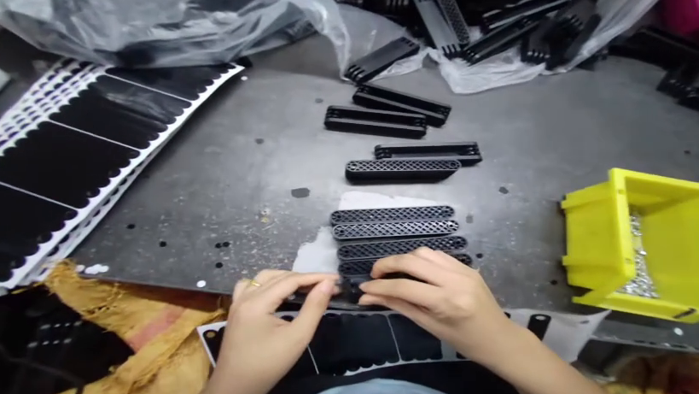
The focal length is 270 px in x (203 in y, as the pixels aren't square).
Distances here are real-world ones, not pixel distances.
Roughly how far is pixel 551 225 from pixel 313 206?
11.61 inches

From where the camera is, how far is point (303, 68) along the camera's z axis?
0.404 m

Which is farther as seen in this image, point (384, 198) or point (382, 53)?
point (382, 53)

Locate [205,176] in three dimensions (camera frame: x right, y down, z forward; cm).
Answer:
(-17.4, -3.3, 33.4)

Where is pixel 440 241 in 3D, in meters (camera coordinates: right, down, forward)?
(0.095, 0.060, 0.279)

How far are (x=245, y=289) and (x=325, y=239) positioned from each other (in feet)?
0.334

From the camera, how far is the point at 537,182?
348 mm

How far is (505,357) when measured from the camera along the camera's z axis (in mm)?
198

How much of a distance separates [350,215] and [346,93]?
0.800 ft

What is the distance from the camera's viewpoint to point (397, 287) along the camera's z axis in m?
0.215

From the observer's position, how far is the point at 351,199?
1.073ft

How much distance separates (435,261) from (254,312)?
5.98 inches

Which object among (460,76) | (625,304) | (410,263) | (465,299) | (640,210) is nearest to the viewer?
(465,299)

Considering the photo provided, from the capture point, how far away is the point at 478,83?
0.402 meters

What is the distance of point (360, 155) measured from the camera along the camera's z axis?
1.144 feet

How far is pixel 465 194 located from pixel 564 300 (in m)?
0.186

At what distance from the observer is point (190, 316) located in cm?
35.5

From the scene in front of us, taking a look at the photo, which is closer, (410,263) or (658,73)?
(410,263)

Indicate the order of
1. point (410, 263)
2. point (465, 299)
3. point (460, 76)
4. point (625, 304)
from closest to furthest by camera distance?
point (465, 299)
point (410, 263)
point (625, 304)
point (460, 76)

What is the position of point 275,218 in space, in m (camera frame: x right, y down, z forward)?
(-0.085, 0.033, 0.317)

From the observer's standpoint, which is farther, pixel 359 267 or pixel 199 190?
pixel 199 190

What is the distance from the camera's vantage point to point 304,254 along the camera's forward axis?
0.303 metres

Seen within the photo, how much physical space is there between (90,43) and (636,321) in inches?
29.02
